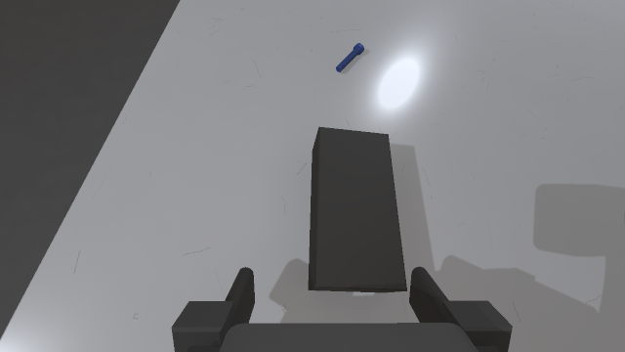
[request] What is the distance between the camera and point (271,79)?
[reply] The distance from the camera to point (271,79) is 222 mm.
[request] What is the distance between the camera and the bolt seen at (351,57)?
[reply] The distance from the camera to the bolt seen at (351,57) is 238 mm.
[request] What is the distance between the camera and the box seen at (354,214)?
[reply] The distance from the camera to the box seen at (354,214) is 146 mm.
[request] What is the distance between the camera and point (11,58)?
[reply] The distance from the camera to point (11,58) is 1020 mm.
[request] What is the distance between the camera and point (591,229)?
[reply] The distance from the camera to point (591,229) is 204 mm.
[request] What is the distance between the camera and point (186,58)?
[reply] The distance from the camera to point (186,58) is 219 mm.
